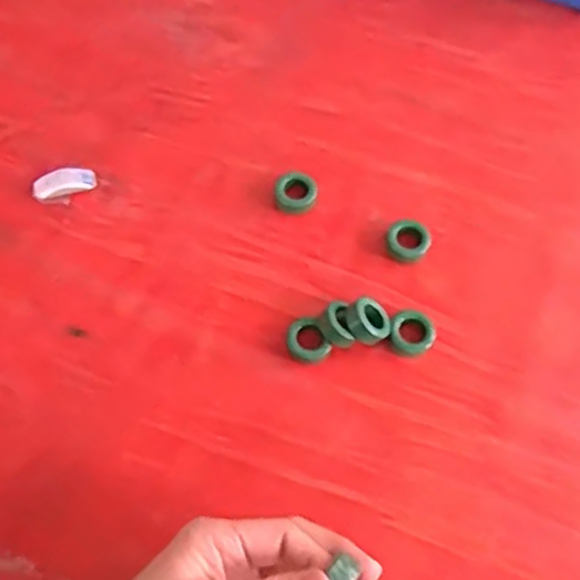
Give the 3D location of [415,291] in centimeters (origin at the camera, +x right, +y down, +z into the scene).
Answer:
(8.9, 0.1, 51.5)

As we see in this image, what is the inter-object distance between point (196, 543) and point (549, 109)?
0.428m

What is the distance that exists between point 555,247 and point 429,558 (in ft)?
0.783

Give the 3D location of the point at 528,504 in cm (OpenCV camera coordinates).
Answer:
(14.6, 13.1, 44.6)

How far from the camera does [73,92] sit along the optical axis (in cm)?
56.4

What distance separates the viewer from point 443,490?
17.81 inches

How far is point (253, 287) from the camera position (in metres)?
0.511

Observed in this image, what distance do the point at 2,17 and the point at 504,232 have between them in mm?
459

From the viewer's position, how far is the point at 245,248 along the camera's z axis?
1.724 feet

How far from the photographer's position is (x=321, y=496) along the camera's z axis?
0.451 meters

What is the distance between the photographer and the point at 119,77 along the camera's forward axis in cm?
58.2

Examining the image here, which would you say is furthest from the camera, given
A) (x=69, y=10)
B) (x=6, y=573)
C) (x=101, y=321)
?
(x=69, y=10)

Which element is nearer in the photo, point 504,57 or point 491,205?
point 491,205

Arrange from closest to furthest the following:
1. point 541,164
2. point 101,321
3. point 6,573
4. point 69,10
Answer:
point 6,573 < point 101,321 < point 541,164 < point 69,10

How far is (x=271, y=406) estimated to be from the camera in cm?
47.4

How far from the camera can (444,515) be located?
1.463ft

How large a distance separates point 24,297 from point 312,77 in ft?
0.924

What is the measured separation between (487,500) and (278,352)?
6.38 inches

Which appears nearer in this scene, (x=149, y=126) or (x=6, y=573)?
(x=6, y=573)

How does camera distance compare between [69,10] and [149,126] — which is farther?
[69,10]

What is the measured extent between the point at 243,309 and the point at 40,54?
0.290 metres

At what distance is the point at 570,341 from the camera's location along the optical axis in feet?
1.641

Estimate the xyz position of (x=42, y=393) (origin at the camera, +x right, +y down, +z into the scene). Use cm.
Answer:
(-16.0, 6.7, 47.0)
